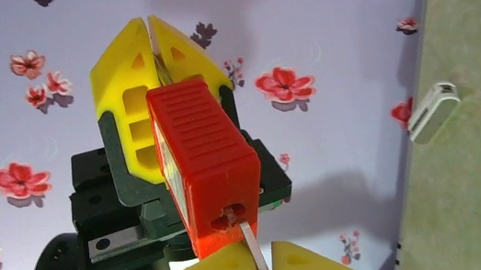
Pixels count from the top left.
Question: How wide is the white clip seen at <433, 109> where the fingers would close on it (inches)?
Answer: 1.7

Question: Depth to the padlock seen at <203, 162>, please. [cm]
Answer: 8.5

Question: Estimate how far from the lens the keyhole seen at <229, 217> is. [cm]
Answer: 9.1

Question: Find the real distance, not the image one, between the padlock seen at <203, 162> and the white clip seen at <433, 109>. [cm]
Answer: 48.8

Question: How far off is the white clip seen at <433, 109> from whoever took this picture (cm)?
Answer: 49.7

